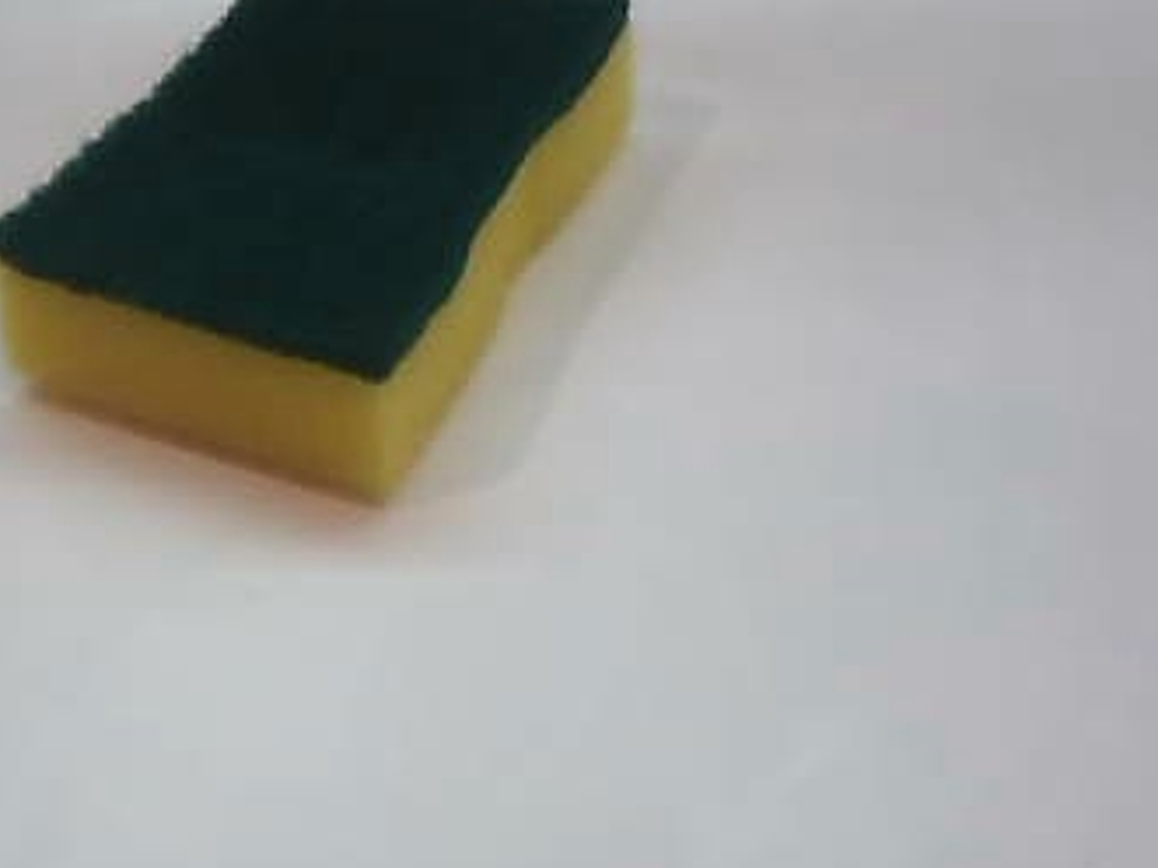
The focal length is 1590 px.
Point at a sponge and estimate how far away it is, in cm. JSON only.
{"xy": [264, 274], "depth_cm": 23.5}
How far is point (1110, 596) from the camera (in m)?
0.214
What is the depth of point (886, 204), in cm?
27.5
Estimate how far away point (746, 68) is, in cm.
30.7
